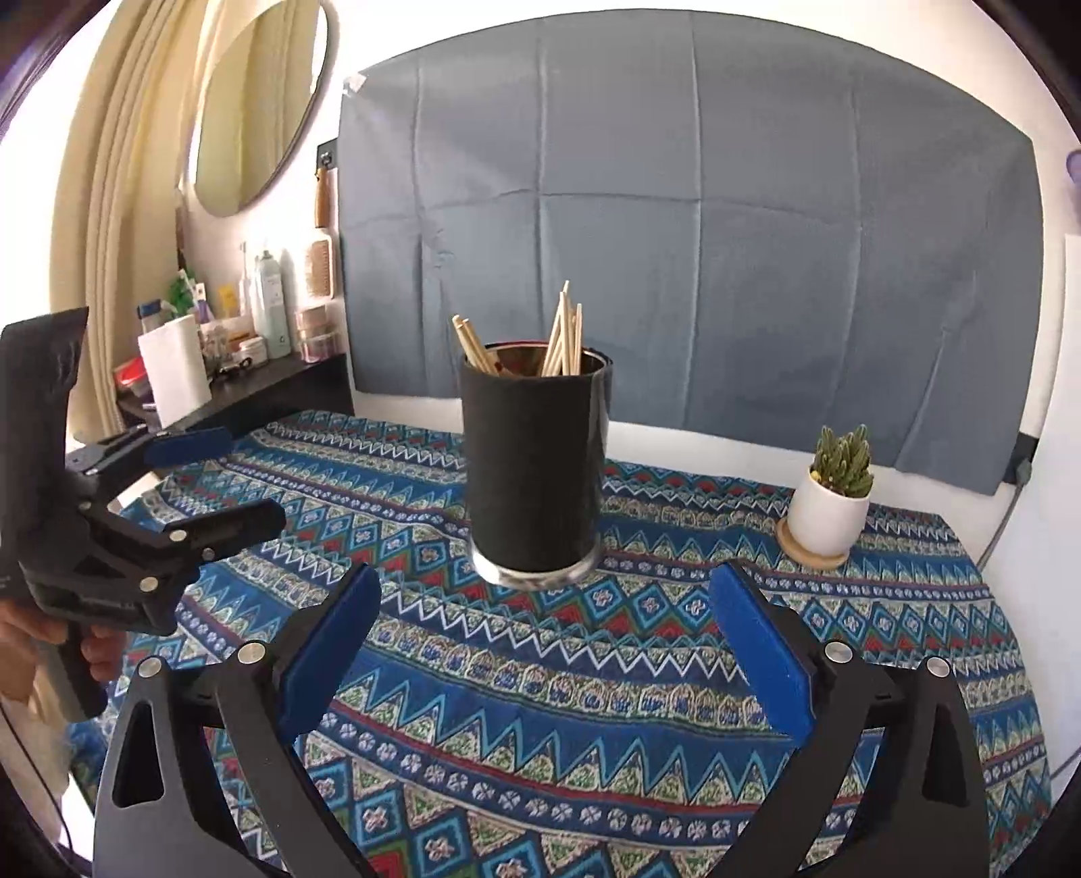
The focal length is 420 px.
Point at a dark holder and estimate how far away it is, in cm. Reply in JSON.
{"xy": [534, 434], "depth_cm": 25.6}
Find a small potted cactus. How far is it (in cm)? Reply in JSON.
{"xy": [827, 510], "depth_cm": 28.9}
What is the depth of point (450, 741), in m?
0.19
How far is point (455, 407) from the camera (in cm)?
65.5
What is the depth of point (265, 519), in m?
0.14
